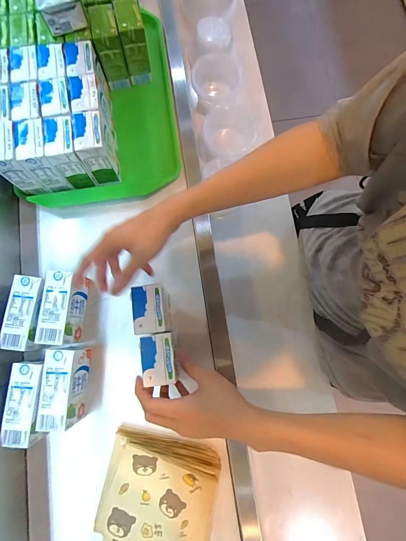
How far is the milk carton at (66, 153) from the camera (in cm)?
47.3
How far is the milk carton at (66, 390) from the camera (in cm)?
43.6
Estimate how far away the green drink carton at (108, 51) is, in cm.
51.7
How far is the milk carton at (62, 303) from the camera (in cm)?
45.5
